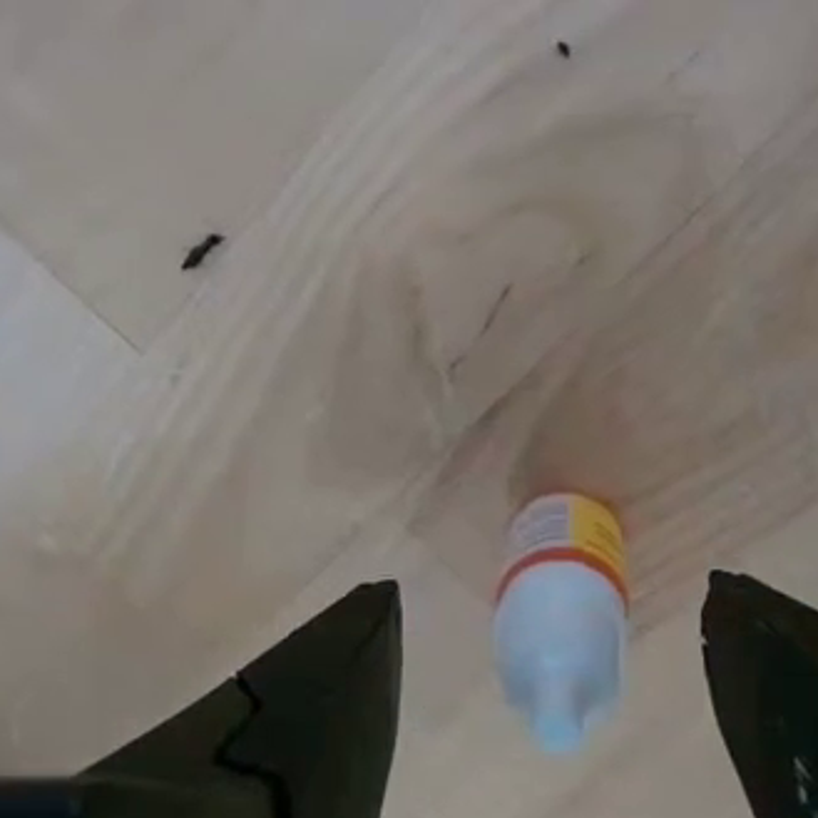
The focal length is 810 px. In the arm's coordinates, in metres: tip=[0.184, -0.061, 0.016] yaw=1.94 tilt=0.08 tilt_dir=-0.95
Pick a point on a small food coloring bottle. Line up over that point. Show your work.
Small food coloring bottle: at (563, 597)
Going straight down, the gripper lands at: (546, 596)
Gap right in the picture ≈ 0.002 m
Gap up in the picture ≈ 0.000 m
Picture right, in the arm's axes = (cos(yaw), sin(yaw)) = (cos(1.94), sin(1.94)) = (-0.361, 0.933)
Picture up, in the arm's axes = (-sin(yaw), cos(yaw)) = (-0.933, -0.361)
Move = gap right × picture right + gap up × picture up = 0.002 × (-0.361, 0.933) + 0.000 × (-0.933, -0.361) = (-0.001, 0.002) m
Target = tip + move = (0.184, -0.061) + (-0.001, 0.002) = (0.183, -0.059) m
Length of the move = √((-0.001)² + 0.002²) = 0.002 m
Lined up to begin with (within 0.02 m)? 0.002 < 0.02, so yes
